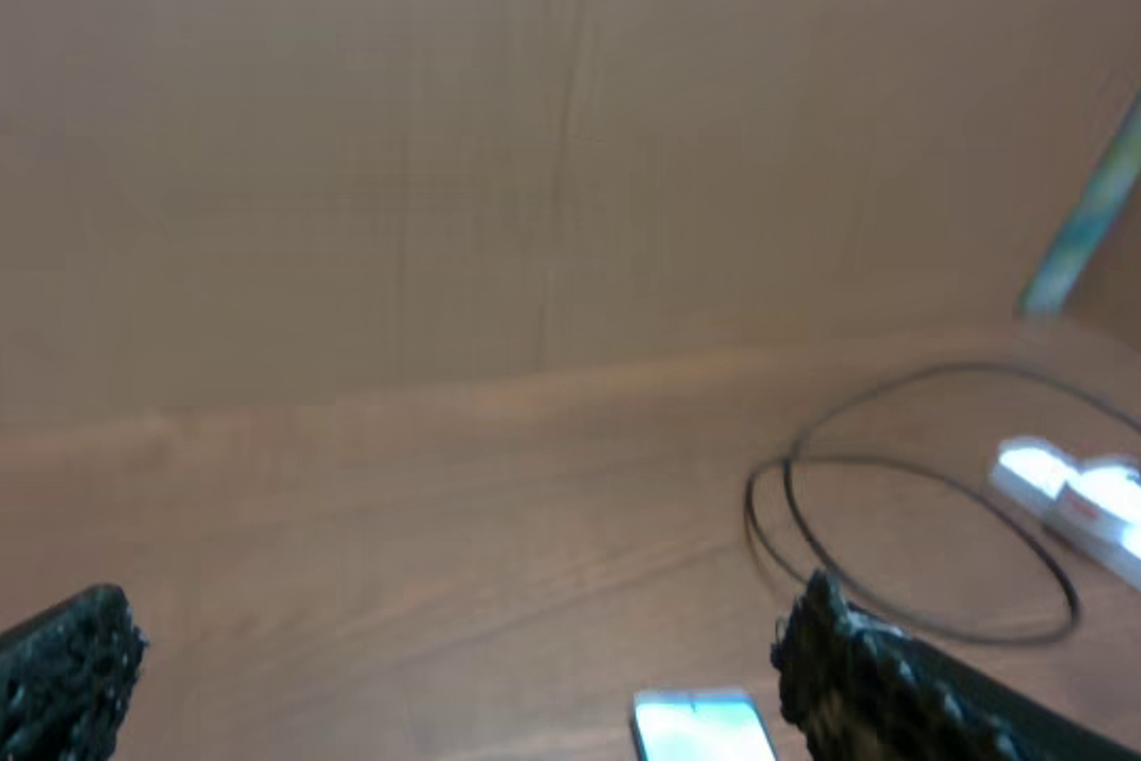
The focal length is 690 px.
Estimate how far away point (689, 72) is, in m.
0.609
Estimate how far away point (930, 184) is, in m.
0.752
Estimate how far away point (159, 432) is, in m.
0.614
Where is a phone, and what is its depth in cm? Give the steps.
Location: (694, 726)
Edge pixels: (632, 726), (763, 726)
Apparent size = 763 - 632 = 131 px
Actual size: about 7.7 cm
Distance = focal length * actual size / apparent size = 690 * 7.7 / 131 = 40.6 cm
